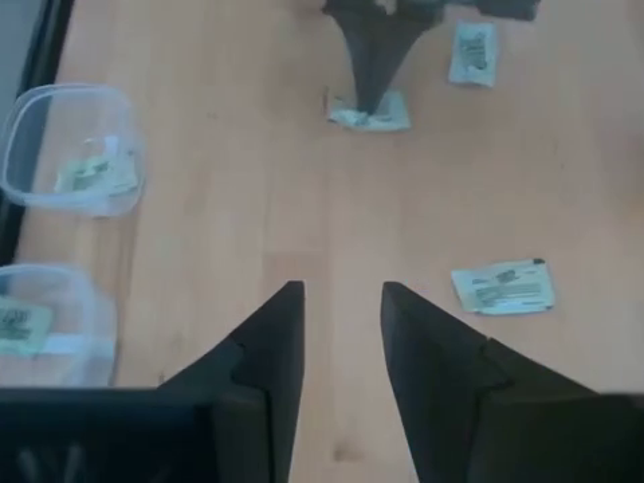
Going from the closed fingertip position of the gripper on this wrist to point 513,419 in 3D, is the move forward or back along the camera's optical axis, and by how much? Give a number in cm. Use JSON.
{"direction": "back", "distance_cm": 5.9}

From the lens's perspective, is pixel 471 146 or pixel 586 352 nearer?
pixel 586 352

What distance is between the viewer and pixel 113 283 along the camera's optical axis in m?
0.29

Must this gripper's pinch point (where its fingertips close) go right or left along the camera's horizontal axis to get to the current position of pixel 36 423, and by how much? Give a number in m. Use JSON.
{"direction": "left", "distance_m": 0.028}

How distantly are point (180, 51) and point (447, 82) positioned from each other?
0.22 m

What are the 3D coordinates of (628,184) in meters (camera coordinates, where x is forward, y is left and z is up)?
(0.303, -0.208, 0.039)

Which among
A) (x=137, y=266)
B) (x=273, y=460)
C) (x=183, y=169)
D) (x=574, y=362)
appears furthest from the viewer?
(x=183, y=169)

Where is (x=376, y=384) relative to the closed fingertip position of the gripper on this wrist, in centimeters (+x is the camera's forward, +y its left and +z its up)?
(15.5, -2.7, -6.8)

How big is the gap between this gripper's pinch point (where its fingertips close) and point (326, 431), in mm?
174

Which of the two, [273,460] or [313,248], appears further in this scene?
[313,248]

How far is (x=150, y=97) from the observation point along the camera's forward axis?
0.34 meters

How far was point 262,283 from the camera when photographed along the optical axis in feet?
0.94

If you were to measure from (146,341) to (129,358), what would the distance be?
0.01 meters

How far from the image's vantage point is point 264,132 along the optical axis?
32.7 cm

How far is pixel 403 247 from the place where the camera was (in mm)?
293

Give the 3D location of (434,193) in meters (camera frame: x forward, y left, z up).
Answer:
(0.305, -0.077, 0.033)

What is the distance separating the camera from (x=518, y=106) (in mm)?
326

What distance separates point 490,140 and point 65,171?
0.31 metres

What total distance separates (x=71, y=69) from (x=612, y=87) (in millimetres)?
429

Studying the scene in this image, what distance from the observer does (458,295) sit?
281 millimetres

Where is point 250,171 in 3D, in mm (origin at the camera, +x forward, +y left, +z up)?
(316, 53, 52)

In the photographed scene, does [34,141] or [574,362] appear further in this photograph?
[34,141]

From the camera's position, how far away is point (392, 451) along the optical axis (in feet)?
0.82

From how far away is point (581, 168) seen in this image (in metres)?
0.31

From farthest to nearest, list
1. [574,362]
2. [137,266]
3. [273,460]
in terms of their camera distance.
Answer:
[137,266] → [574,362] → [273,460]

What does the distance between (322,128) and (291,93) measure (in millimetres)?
41

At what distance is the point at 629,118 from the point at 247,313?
304 millimetres
